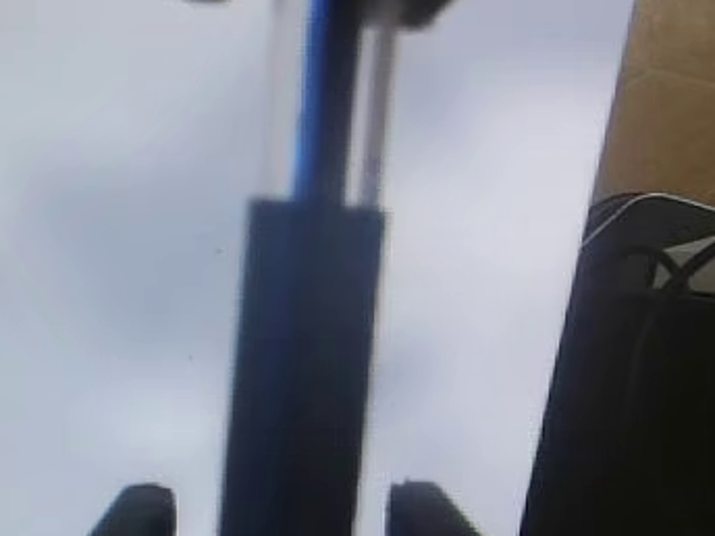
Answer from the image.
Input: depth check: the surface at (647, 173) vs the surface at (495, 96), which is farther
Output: the surface at (647, 173)
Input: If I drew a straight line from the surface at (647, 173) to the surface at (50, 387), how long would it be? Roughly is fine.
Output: 905 mm
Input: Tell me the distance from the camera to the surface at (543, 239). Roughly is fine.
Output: 333 mm
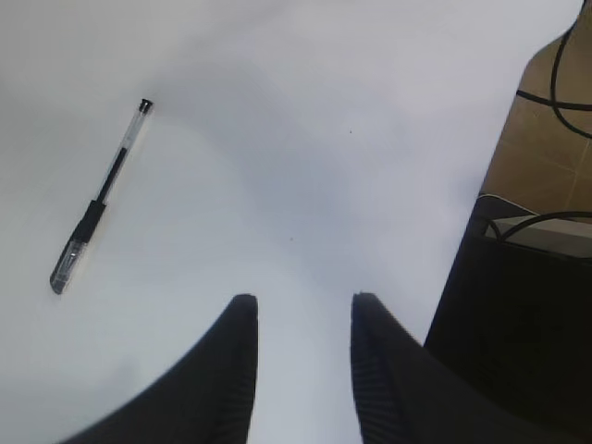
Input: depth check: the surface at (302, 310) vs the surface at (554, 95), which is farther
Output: the surface at (554, 95)
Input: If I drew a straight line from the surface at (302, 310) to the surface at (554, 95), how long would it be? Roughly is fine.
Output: 1058 mm
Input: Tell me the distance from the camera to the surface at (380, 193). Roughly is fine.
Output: 327 mm
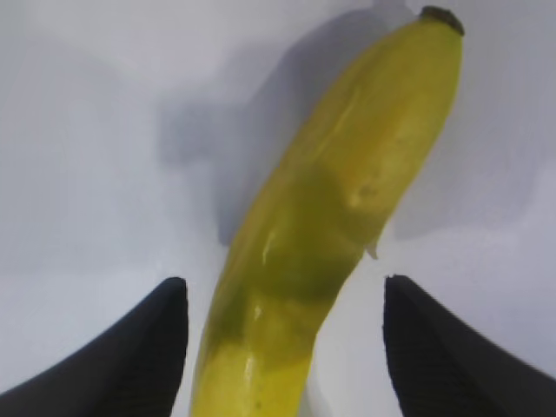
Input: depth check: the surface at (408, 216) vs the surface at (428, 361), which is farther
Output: the surface at (408, 216)
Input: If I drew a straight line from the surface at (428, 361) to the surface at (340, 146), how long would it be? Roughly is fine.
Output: 53 mm
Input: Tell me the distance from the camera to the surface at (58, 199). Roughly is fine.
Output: 146 mm
